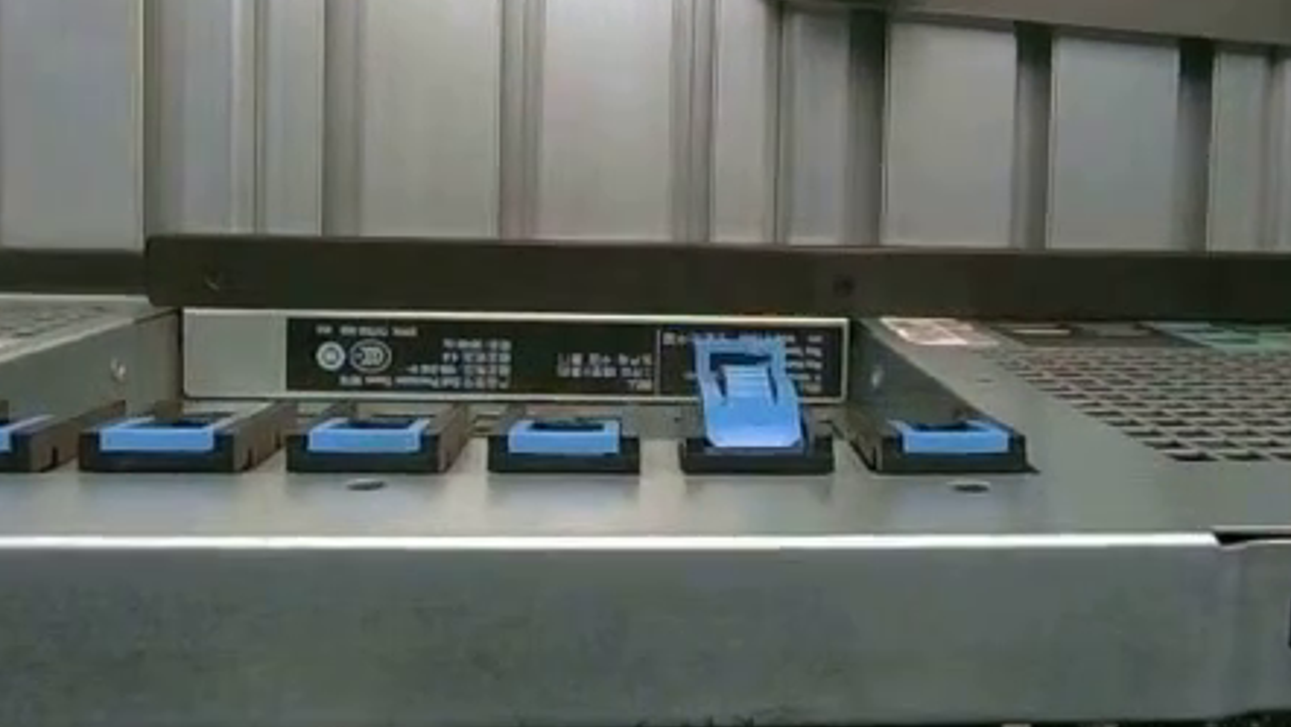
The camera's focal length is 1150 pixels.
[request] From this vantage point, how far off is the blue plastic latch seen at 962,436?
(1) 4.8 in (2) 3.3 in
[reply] (1)
